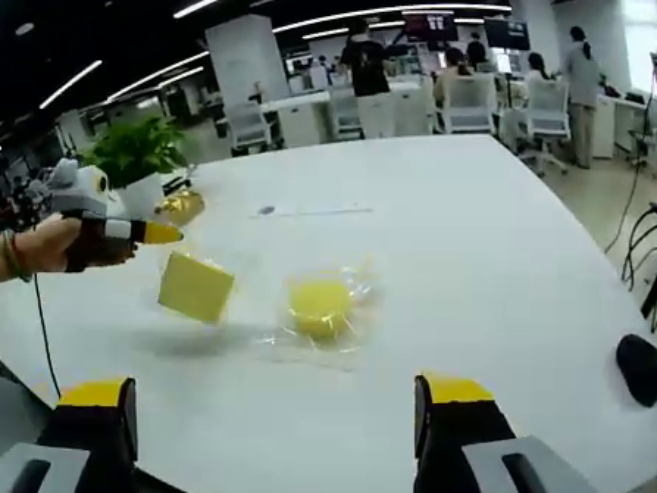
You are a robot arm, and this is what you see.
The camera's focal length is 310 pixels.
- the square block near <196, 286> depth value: 36.0 cm
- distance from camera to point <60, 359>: 36.1 cm
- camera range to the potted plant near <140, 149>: 75.5 cm
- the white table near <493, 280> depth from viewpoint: 40.7 cm
